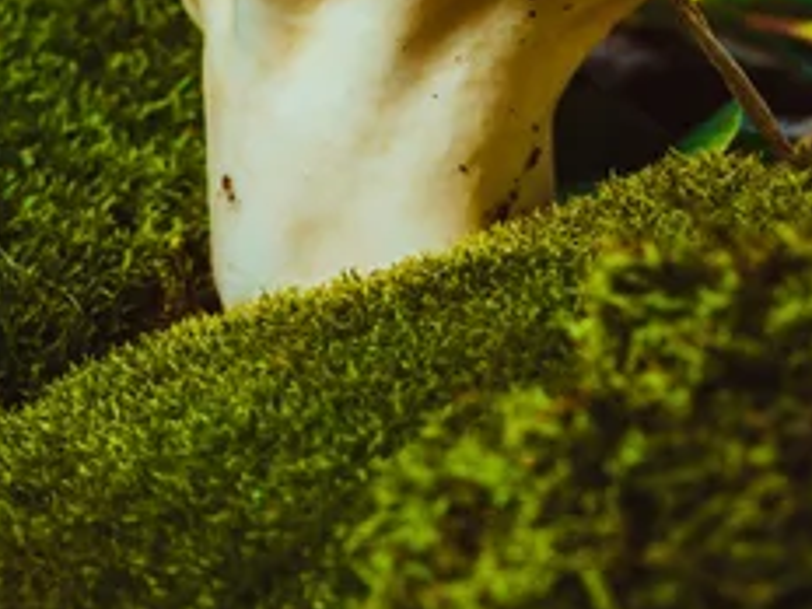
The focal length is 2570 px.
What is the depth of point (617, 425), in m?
0.142
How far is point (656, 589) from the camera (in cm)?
13.3
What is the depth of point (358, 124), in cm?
18.4
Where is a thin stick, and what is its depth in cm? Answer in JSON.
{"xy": [719, 54], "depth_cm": 18.2}
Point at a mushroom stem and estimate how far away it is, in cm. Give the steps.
Pixel: (365, 152)
Edges: (208, 183), (551, 113)
Apparent span = √((551 - 208)² + (183 - 113)²) = 350 px
Actual span ≈ 2.5 cm
Distance from the camera = focal length · actual span / apparent span = 2570 · 2.5 / 350 = 18.4 cm
